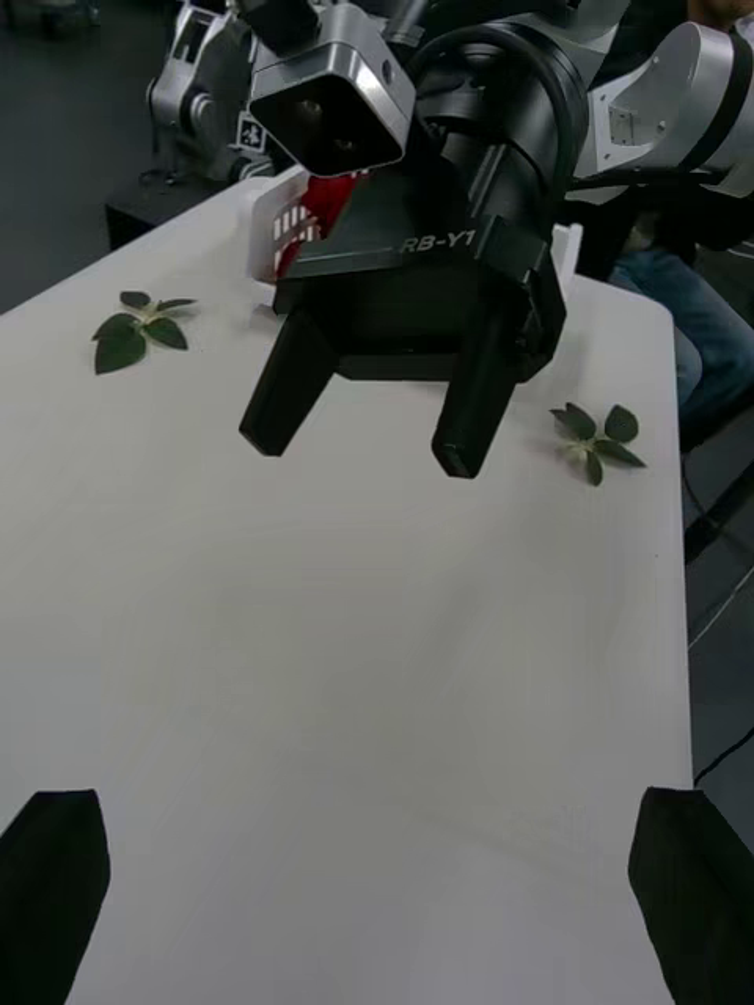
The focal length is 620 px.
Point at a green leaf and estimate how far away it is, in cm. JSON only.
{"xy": [619, 424], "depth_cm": 68.9}
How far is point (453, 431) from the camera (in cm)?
20.2
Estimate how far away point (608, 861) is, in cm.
36.9
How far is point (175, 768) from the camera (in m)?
0.36
